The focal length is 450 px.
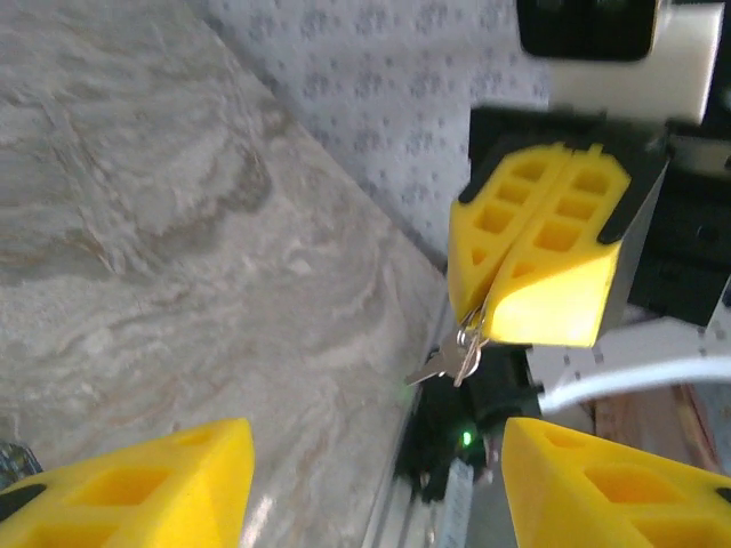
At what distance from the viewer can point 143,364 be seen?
1.162ft

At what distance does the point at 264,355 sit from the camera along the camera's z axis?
17.17 inches

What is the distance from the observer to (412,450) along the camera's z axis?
504 millimetres

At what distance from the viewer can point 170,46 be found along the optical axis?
1.842ft

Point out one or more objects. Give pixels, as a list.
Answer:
- key [455,361]

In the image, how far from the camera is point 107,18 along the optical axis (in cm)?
51.1

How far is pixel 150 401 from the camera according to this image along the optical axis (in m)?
0.344

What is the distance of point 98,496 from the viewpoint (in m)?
0.066

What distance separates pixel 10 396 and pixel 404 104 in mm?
590

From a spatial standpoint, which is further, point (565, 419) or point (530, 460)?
point (565, 419)

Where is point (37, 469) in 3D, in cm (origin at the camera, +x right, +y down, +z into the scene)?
(-17.1, 10.0, 22.8)

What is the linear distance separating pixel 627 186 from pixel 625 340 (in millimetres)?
367

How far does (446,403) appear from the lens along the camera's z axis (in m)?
0.517

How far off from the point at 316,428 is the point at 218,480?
37.9cm

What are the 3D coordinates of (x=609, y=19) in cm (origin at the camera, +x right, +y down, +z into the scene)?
(7.2, -7.7, 13.4)

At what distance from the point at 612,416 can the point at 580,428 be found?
0.233ft

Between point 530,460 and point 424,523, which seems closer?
point 530,460

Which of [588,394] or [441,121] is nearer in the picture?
[588,394]
